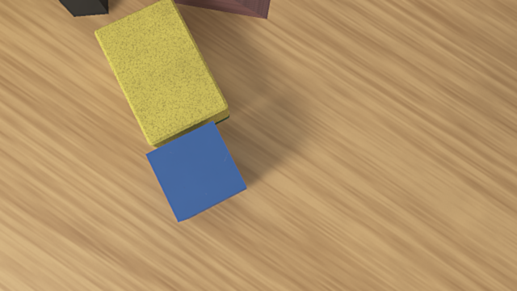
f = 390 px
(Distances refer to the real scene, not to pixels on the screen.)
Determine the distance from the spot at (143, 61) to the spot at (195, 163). 9.1 cm
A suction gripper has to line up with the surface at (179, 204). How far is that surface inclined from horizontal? 0 degrees
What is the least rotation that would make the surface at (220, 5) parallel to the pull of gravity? 0 degrees
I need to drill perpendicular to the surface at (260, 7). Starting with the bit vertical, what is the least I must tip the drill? 39 degrees
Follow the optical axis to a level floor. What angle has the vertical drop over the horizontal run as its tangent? 82 degrees
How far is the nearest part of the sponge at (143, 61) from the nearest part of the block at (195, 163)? 0.7 cm
